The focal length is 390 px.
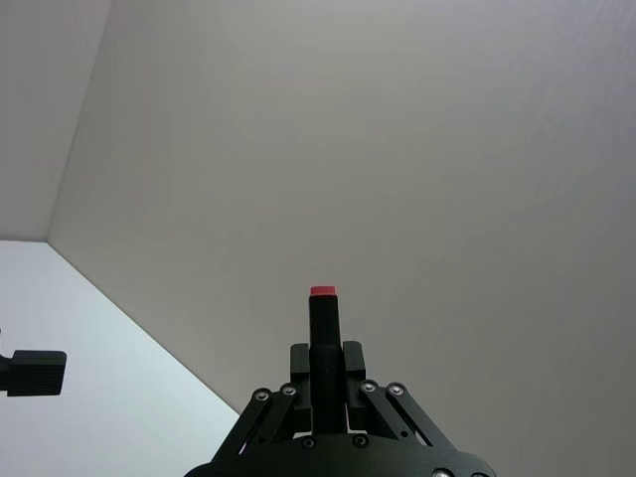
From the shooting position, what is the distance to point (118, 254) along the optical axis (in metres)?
0.624

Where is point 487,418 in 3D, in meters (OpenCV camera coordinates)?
(0.157, 0.164, 0.354)

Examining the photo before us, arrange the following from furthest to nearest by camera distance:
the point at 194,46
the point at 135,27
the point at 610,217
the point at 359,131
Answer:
the point at 135,27, the point at 194,46, the point at 359,131, the point at 610,217

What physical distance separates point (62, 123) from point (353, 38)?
0.498 metres

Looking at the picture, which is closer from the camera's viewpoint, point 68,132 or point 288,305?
point 288,305

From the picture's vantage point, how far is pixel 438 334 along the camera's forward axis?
0.380 m

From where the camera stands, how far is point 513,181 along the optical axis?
1.156ft

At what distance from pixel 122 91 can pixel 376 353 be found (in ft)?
1.844

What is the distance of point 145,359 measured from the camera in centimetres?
51.6

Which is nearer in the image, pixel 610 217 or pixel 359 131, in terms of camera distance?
pixel 610 217

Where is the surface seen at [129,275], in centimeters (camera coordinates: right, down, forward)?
(-29.1, 5.7, 61.0)

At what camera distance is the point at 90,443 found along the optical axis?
37.5 centimetres

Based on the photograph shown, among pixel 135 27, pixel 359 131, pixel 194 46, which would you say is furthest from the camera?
pixel 135 27

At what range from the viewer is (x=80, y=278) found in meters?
0.626

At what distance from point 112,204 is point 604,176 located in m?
0.650

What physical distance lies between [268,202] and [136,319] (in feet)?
0.966

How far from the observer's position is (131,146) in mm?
614

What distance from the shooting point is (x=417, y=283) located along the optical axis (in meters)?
0.393

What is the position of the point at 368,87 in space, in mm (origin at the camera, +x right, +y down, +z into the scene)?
(58, -164, 424)

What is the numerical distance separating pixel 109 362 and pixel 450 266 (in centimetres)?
42.1

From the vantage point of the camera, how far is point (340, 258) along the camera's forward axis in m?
0.440

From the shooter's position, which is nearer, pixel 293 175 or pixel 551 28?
pixel 551 28

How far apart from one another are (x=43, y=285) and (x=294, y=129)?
443 mm
